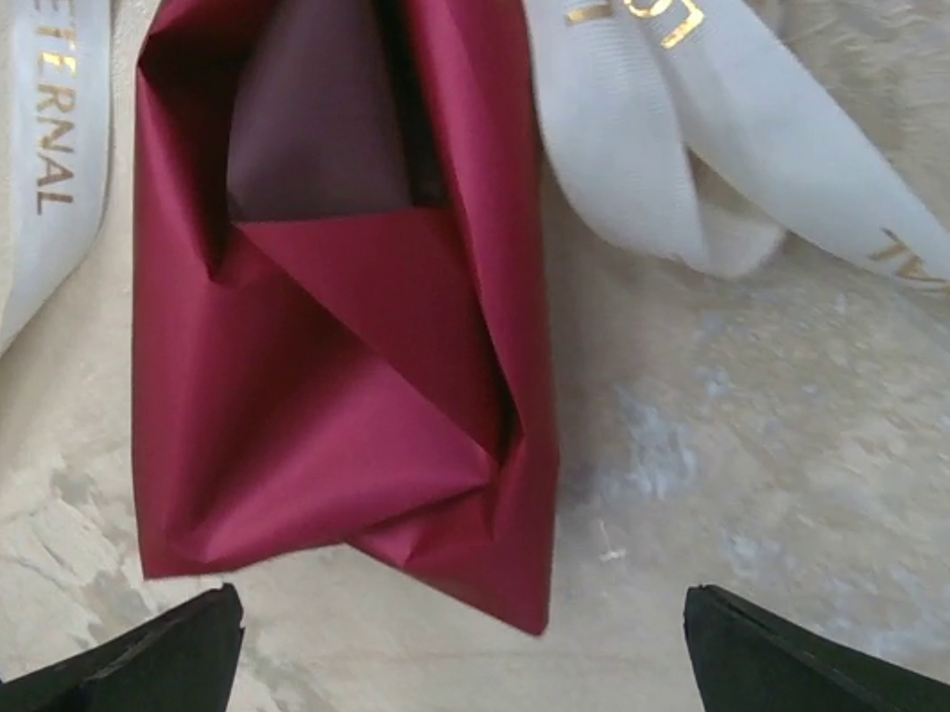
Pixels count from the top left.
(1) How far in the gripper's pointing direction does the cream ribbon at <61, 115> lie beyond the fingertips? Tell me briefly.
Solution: About 14.6 cm, forward only.
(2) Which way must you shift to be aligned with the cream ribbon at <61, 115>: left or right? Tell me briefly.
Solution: Left for the cream ribbon at <61, 115>.
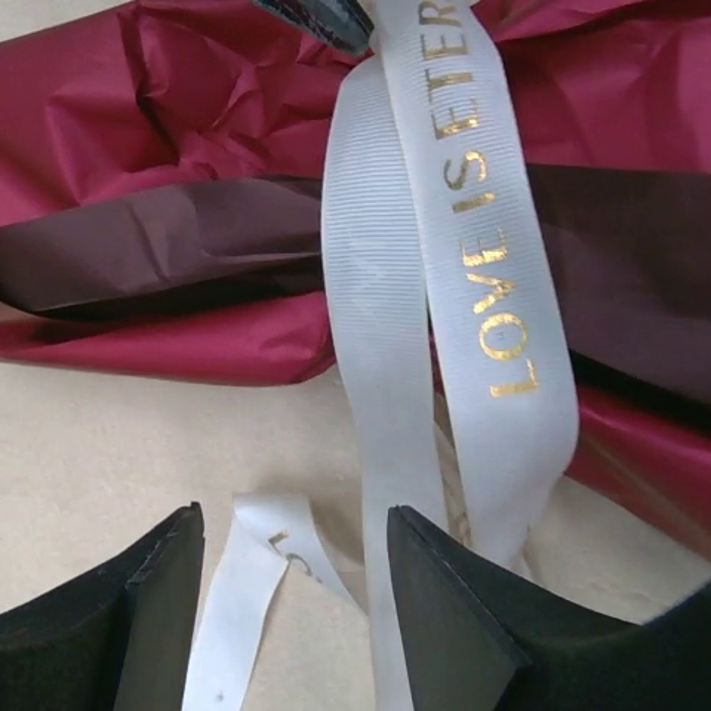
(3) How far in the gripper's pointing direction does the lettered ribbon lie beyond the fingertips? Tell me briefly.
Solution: About 3.1 cm, forward only.
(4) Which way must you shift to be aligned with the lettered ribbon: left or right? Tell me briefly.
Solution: Right for the lettered ribbon.
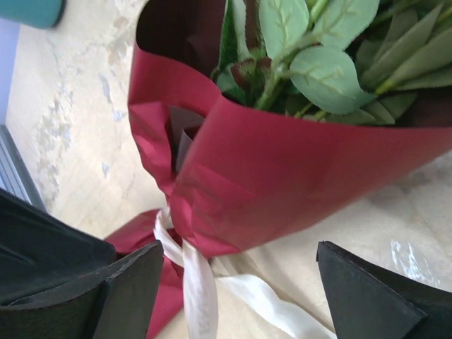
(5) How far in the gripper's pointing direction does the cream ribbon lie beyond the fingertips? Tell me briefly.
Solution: About 3.5 cm, forward only.
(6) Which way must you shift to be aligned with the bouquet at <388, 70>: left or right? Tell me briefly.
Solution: Right for the bouquet at <388, 70>.
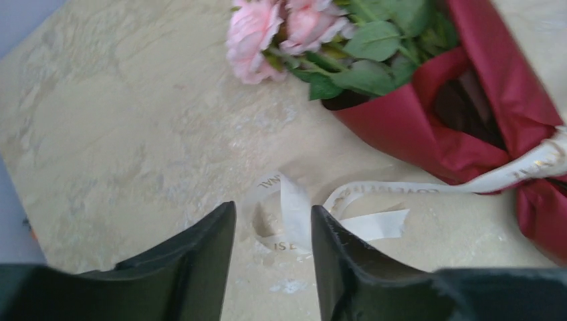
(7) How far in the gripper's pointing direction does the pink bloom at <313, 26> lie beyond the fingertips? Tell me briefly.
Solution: About 15.6 cm, forward only.
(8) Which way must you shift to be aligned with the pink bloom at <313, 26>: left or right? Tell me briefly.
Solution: Right for the pink bloom at <313, 26>.
